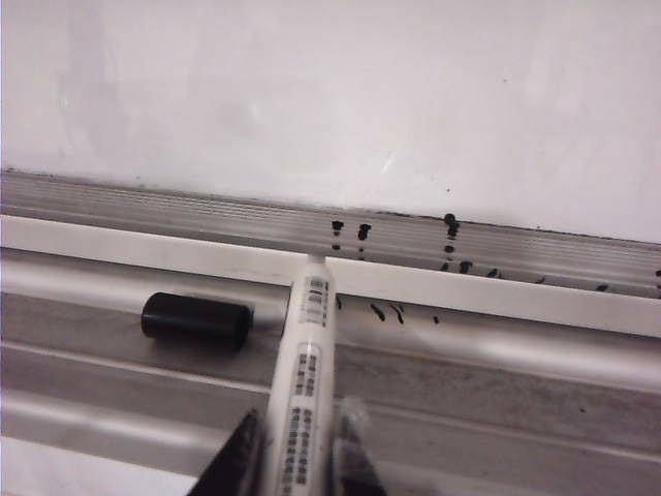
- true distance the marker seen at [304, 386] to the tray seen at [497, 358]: 6.9 cm
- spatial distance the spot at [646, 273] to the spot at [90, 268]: 18.8 cm
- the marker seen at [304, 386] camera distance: 10.8 cm
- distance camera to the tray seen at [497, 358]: 14.6 cm
